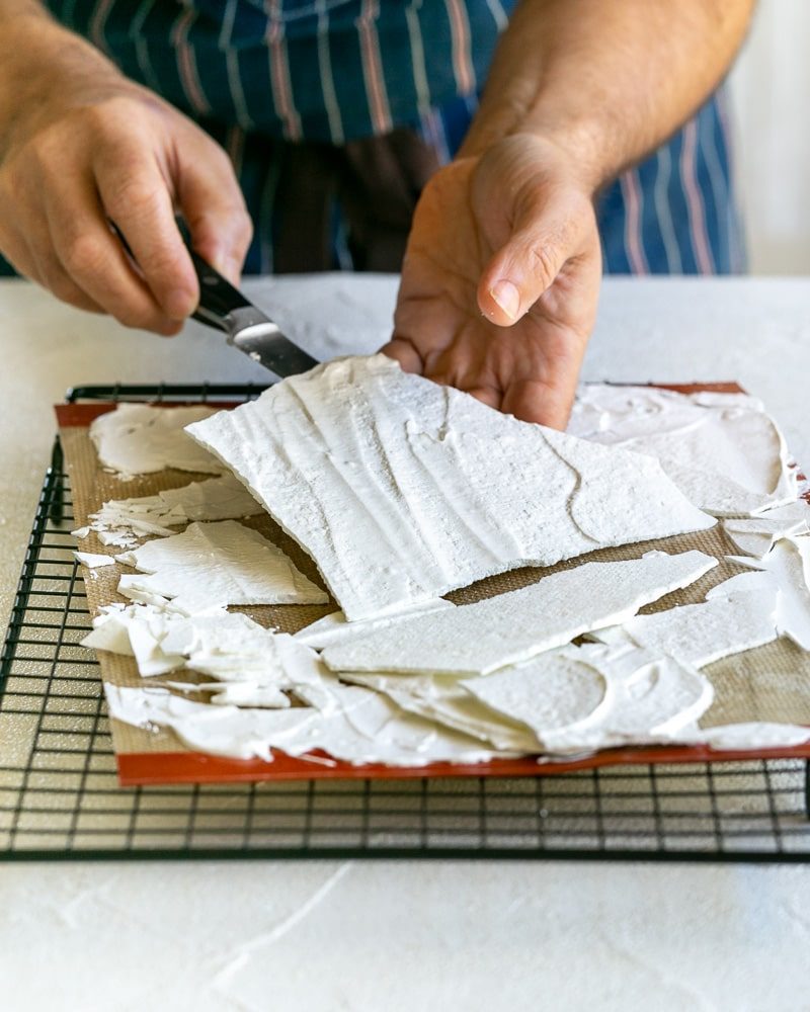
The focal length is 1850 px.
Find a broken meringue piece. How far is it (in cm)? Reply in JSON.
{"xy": [430, 484], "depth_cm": 70.4}
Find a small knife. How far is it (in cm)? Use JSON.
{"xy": [239, 317], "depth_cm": 78.6}
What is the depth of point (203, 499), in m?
0.728
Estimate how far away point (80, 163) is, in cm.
81.0
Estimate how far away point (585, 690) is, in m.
0.603
